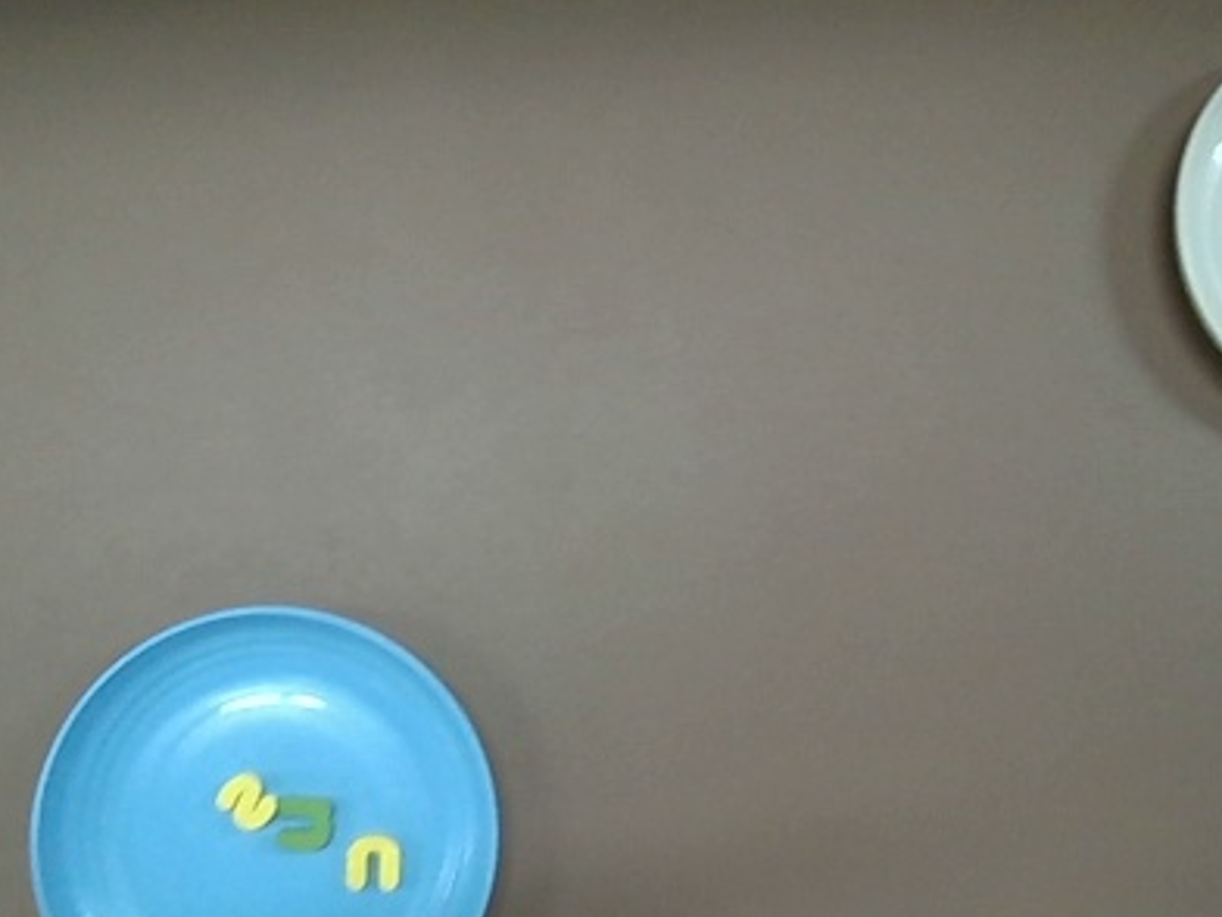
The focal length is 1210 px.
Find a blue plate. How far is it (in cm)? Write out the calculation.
Pixel: (263, 821)
Opposite edges: (32, 839), (497, 839)
Apparent size = 497 - 32 = 465 px
True size: about 19.8 cm
Distance = focal length * true size / apparent size = 1210 * 19.8 / 465 = 51.5 cm
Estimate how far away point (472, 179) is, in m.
0.563
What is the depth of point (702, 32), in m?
0.575
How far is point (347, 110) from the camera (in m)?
0.560
